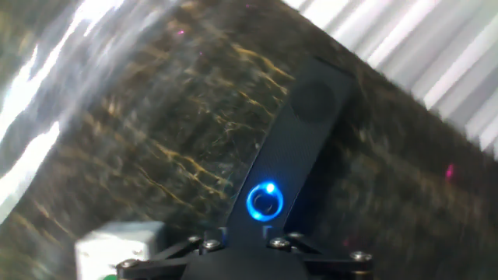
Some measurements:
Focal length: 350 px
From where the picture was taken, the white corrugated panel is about 39.4 cm away.
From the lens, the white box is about 34.5 cm away.
